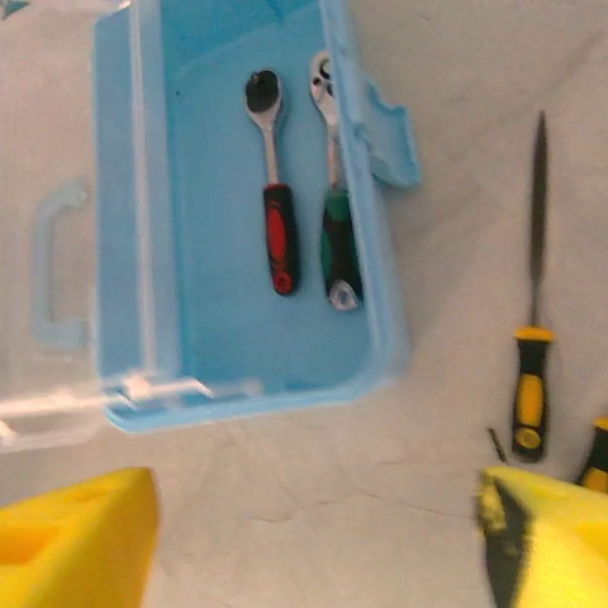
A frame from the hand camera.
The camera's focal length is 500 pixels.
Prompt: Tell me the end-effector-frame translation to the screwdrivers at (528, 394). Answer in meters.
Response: right by 0.097 / down by 0.062 / forward by 0.115

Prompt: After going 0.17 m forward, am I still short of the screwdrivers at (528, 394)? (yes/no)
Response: no

